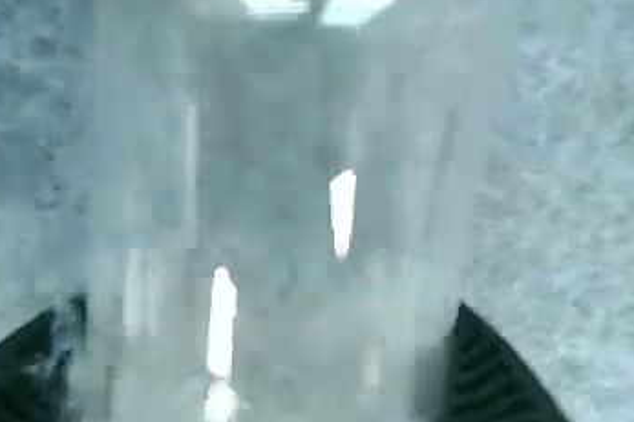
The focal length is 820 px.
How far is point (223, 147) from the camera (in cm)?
11.2
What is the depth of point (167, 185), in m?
0.116
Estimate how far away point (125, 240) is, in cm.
12.2
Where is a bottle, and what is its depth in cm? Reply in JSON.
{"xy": [300, 42], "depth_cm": 10.6}
